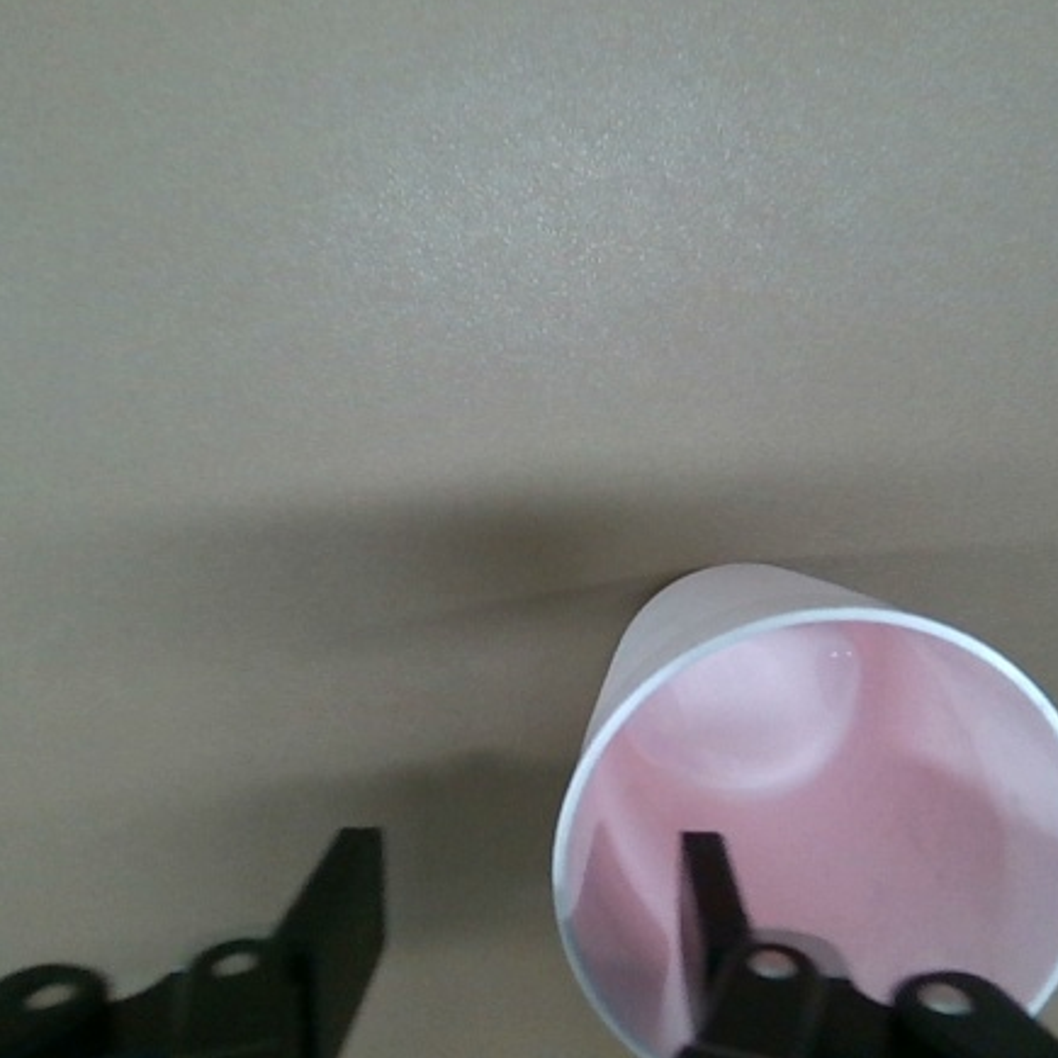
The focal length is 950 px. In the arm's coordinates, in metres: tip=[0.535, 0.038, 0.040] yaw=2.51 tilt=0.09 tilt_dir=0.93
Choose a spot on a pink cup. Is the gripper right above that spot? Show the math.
Pink cup: at (891, 781)
Where the gripper would land: (543, 761)
Error right in the image ≈ 0.070 m
Error up in the image ≈ 0.008 m (measured parallel to the ground, though from here the point appears below the landing spot)
Image right, in the arm's axes = (cos(yaw), sin(yaw)) = (cos(2.51), sin(2.51)) = (-0.807, 0.590)
Image up, in the arm's axes = (-sin(yaw), cos(yaw)) = (-0.590, -0.807)
Move = error right · image right + error up · image up = 0.070 · (-0.807, 0.590) + 0.008 · (-0.590, -0.807) = (-0.061, 0.035) m
Target = tip + move = (0.535, 0.038) + (-0.061, 0.035) = (0.474, 0.073) m
Distance to move = √((-0.061)² + 0.035²) = 0.070 m
Lined up (within 0.02 m)? 0.070 ≥ 0.02, so no
